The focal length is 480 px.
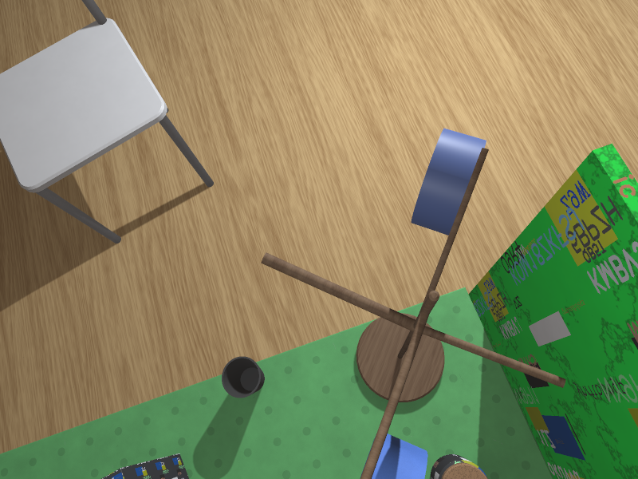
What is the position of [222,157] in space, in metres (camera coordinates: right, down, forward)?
(-0.356, -0.300, 1.759)

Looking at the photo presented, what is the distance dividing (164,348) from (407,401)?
3.230ft

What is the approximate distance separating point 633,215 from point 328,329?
1153mm

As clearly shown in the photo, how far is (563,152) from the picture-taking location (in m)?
1.63

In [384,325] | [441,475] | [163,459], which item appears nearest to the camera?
[441,475]

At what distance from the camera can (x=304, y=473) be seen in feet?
2.64

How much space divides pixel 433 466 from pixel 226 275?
1.00 metres

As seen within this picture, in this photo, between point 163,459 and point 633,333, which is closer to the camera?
point 633,333

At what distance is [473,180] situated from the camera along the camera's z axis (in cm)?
48.1

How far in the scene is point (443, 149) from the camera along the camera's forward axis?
506mm

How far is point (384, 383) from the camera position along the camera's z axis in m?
0.82

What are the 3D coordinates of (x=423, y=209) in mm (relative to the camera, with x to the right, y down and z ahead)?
(114, -32, 520)

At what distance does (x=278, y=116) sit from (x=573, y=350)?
138.9 centimetres

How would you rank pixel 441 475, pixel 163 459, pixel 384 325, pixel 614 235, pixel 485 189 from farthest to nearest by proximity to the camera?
pixel 485 189
pixel 384 325
pixel 163 459
pixel 441 475
pixel 614 235

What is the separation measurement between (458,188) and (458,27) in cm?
159.0

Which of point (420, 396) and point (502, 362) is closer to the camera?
point (502, 362)

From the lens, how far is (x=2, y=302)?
1662mm

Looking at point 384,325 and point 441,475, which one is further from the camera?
point 384,325

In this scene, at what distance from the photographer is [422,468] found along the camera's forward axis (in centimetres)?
41.6

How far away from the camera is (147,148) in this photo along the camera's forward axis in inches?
71.09

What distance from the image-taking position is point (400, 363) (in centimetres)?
83.3

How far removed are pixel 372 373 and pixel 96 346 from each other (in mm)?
1118

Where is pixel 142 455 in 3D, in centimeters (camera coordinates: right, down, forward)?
(-31.0, 37.9, 84.1)
